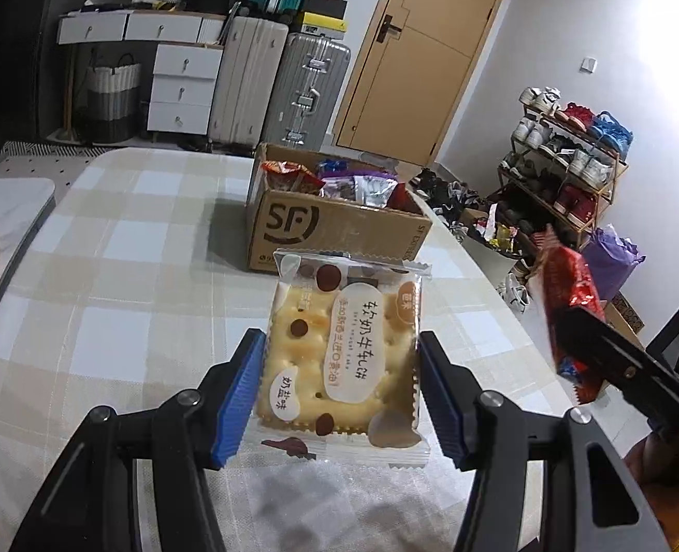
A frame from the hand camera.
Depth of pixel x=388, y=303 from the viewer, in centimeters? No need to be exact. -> 12 centimeters
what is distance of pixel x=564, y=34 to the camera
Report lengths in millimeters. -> 1441 millimeters
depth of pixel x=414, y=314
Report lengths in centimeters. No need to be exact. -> 12 centimeters
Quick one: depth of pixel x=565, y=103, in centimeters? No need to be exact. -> 155 centimeters
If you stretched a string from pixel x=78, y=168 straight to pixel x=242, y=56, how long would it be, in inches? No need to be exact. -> 40 inches
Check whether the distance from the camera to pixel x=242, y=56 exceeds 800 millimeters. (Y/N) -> Y
